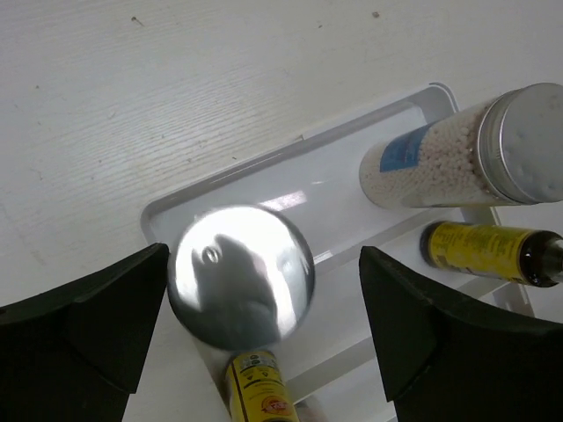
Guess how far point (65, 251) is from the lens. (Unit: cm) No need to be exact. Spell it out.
Twenty-six centimetres
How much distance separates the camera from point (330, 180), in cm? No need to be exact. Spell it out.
Thirty centimetres
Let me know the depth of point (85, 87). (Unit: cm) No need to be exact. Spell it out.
Twenty-six centimetres
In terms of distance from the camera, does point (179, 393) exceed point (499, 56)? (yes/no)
No
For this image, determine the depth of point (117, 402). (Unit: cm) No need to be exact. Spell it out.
Ten centimetres
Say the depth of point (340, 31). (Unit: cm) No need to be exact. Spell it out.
Thirty centimetres
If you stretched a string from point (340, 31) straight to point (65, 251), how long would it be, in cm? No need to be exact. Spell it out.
Twenty-nine centimetres
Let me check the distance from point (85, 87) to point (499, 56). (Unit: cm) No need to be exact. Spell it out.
Thirty-eight centimetres
